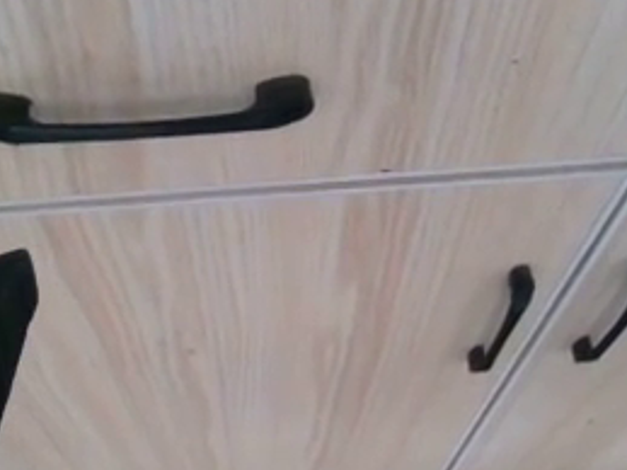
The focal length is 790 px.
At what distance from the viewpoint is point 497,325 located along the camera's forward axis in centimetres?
50.8

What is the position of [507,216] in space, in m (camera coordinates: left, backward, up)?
(-0.097, -0.404, 0.008)

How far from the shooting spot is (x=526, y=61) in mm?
314

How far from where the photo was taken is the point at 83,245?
38.5 cm

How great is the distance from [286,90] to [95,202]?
110 millimetres

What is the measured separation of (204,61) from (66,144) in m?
0.071

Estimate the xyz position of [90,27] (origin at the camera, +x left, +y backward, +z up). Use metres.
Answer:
(0.075, -0.276, 0.069)

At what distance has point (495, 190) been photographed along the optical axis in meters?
0.382

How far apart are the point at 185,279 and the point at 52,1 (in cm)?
18.6

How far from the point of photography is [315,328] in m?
0.485

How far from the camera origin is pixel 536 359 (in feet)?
1.841

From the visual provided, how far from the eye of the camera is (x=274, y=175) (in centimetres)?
35.5

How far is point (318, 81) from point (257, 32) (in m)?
0.034

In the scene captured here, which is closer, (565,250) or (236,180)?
(236,180)

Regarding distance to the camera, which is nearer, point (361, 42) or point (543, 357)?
point (361, 42)

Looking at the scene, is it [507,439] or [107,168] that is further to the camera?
[507,439]

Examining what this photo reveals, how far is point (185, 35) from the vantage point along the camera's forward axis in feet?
0.931

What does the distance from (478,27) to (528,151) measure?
83 millimetres

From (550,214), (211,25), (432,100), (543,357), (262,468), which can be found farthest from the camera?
(262,468)

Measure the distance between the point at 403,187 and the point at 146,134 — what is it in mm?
128

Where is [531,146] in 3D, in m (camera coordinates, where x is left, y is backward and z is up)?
(-0.096, -0.359, 0.038)

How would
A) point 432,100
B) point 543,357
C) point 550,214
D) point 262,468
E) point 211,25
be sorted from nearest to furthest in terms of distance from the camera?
point 211,25
point 432,100
point 550,214
point 543,357
point 262,468

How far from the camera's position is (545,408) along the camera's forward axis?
651 mm
